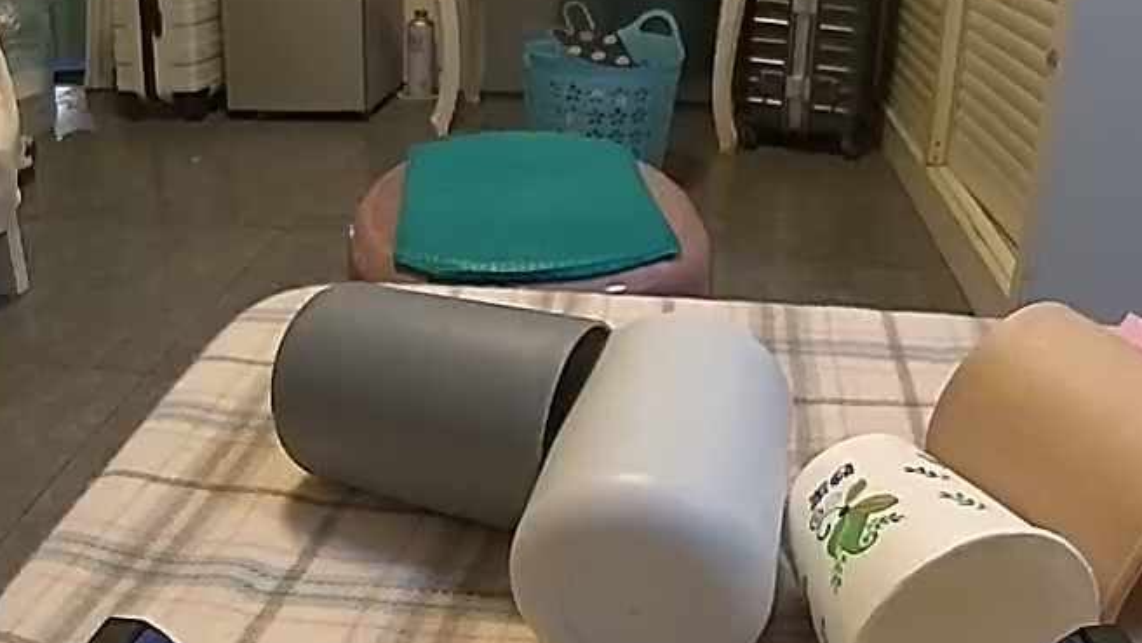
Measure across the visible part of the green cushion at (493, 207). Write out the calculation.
Physical size ≈ 18.3 cm
Opposite edges: (399, 211), (653, 201)
Apparent size = √((653 - 399)² + (211 - 201)²) = 254 px
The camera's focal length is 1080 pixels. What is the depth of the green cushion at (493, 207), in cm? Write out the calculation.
Depth = focal length · physical size / apparent size = 1080 · 18.3 / 254 = 77.8 cm
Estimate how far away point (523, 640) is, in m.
0.300
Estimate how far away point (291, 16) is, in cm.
257.6
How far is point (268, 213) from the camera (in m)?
2.067
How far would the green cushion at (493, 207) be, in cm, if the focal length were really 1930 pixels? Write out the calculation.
Depth = focal length · physical size / apparent size = 1930 · 18.3 / 254 = 139.1 cm
